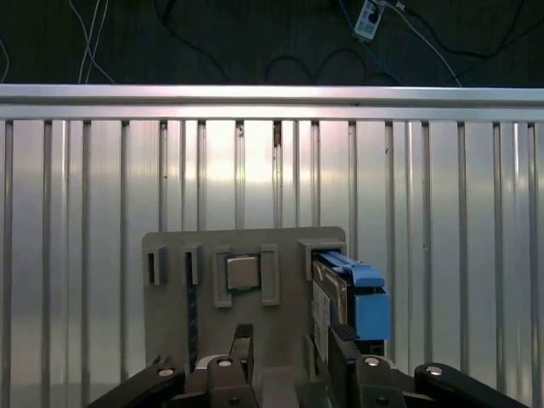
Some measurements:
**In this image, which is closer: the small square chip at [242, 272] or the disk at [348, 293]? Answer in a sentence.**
The nearer to the camera, of the small square chip at [242, 272] and the disk at [348, 293], is the disk.

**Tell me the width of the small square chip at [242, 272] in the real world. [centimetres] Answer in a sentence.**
Side to side, the width of the small square chip at [242, 272] is about 3.1 cm.

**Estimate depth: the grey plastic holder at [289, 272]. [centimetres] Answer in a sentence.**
The estimated depth of the grey plastic holder at [289, 272] from the camera is 34.4 cm.

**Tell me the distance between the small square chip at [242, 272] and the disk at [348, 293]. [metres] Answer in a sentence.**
The actual distance between the small square chip at [242, 272] and the disk at [348, 293] is close to 0.155 m.

